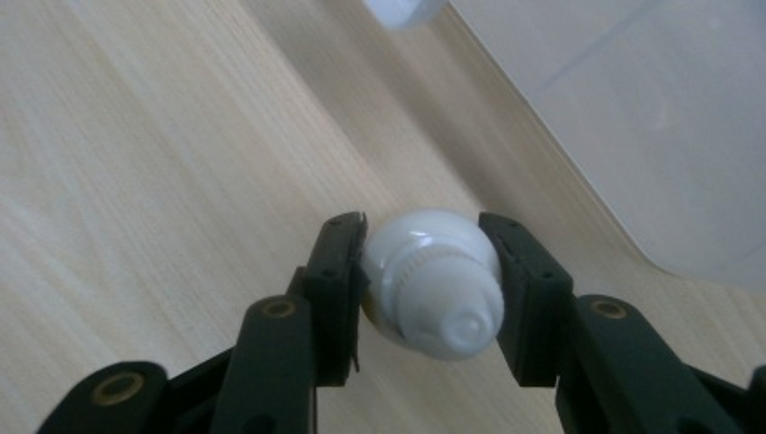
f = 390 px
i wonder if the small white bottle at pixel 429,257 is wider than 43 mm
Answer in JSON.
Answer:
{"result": false}
